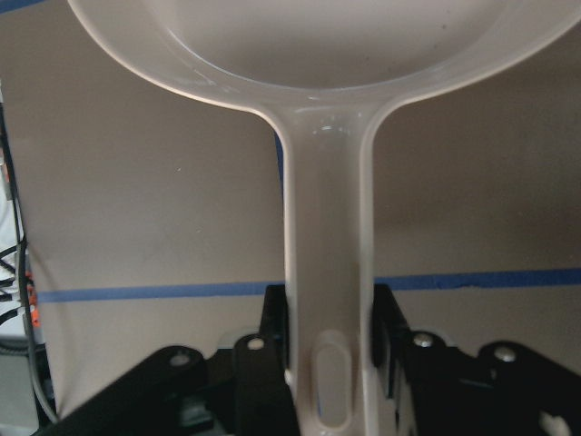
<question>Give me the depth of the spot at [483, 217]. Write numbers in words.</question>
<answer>two hundred eighty-four millimetres</answer>
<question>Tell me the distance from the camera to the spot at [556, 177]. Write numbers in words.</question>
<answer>two hundred sixty-eight millimetres</answer>
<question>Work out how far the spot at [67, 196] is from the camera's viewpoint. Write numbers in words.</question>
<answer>three hundred eighty-two millimetres</answer>
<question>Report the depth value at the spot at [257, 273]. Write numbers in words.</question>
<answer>three hundred thirty-nine millimetres</answer>
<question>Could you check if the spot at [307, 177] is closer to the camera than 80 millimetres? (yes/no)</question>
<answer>no</answer>
